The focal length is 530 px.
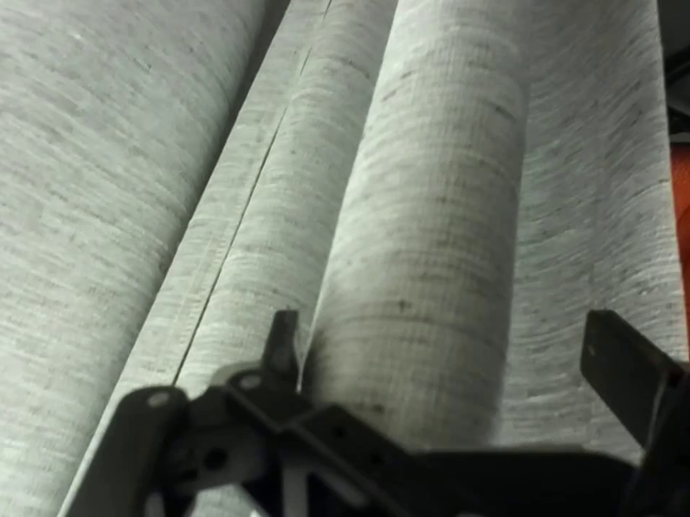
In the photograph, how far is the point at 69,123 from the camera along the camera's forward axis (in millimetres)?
294

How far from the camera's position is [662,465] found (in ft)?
0.267

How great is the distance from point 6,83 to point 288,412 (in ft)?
0.900

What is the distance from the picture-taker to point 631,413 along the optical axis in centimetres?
13.4

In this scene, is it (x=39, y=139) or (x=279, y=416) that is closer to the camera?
(x=279, y=416)

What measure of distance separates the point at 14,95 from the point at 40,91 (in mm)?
13

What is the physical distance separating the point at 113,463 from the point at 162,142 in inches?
11.06

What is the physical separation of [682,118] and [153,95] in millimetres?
1790

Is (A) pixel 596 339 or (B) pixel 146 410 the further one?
(A) pixel 596 339

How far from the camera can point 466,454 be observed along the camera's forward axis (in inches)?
3.72

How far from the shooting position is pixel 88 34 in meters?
0.313

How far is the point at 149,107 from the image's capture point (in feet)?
1.093

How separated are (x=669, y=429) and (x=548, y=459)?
21 mm

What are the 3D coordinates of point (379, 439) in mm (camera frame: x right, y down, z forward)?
(6, 31, 89)

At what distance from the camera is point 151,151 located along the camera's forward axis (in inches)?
12.95

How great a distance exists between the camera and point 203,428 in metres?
0.110

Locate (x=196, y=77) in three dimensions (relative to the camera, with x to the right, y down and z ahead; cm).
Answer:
(-10.4, -12.7, 36.8)

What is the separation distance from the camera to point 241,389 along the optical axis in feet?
0.366

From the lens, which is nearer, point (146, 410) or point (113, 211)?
point (146, 410)

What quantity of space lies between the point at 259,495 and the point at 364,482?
0.041 metres

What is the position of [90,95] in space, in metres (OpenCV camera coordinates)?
(-0.148, -0.095, 0.305)

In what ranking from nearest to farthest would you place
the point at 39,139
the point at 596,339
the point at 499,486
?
the point at 499,486, the point at 596,339, the point at 39,139

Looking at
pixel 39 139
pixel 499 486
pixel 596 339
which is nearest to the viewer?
pixel 499 486
